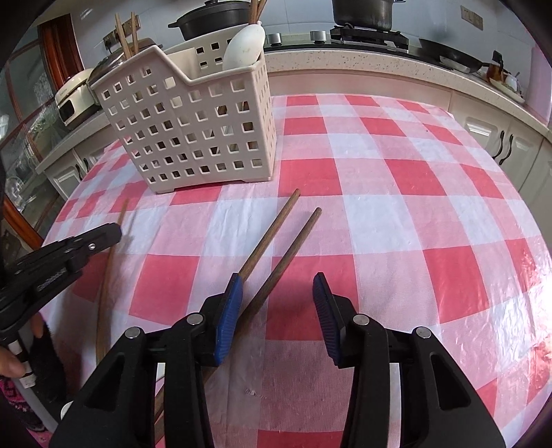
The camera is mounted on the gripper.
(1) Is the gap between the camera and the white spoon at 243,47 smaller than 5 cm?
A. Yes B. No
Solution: B. No
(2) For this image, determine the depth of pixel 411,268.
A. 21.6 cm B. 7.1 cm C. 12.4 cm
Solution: C. 12.4 cm
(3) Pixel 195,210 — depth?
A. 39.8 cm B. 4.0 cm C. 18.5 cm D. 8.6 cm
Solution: C. 18.5 cm
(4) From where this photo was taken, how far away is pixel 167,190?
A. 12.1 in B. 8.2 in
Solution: B. 8.2 in
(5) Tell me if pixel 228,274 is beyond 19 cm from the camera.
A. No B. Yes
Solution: A. No
